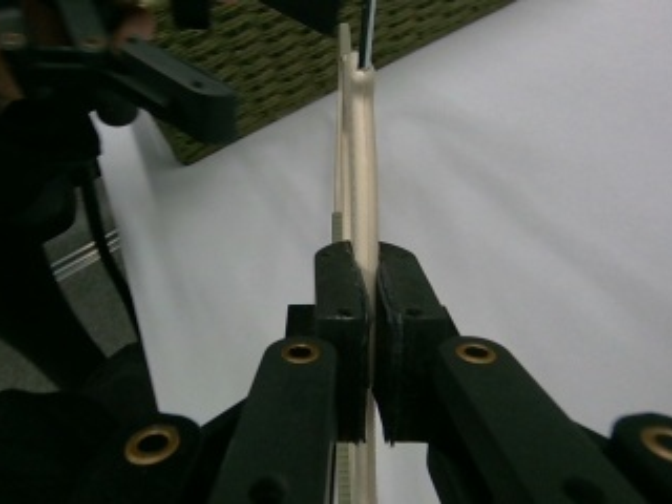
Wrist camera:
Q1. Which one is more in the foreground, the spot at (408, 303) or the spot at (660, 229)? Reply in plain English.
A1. Between the spot at (660, 229) and the spot at (408, 303), the nearer to the camera turns out to be the spot at (408, 303).

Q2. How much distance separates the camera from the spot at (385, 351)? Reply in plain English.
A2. From the viewpoint of this photo, the spot at (385, 351) is 8.2 centimetres away.

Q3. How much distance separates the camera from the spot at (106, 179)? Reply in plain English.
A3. The depth of the spot at (106, 179) is 39.0 centimetres.

